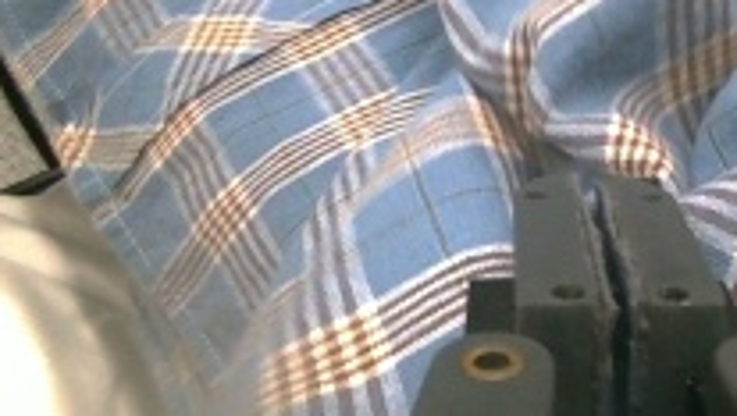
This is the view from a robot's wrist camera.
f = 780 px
measured depth of the point at 108,65 ... 9 inches
point-to-point distance the point at 475,346–the point at 596,154 ... 4 inches
the point at 696,62 depth value ... 6 inches
the point at 631,321 depth estimate ... 3 inches
closest to lens, the point at 161,108 or the point at 639,101 ... the point at 639,101
depth at the point at 596,154 ... 6 inches
